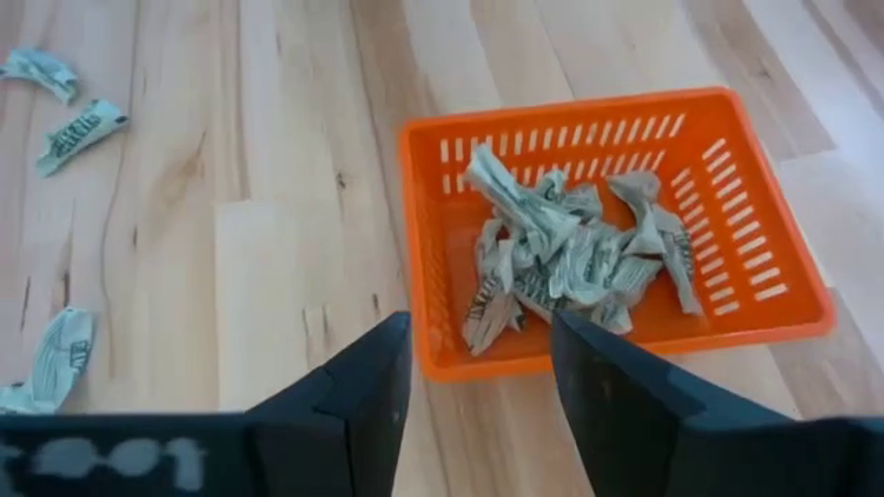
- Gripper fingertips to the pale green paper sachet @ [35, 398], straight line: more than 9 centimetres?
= yep
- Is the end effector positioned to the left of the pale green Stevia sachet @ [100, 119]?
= nope
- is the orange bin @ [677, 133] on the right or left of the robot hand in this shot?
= right
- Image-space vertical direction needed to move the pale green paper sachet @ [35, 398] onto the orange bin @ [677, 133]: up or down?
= up
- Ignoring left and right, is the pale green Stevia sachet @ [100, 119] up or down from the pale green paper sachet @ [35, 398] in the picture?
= up
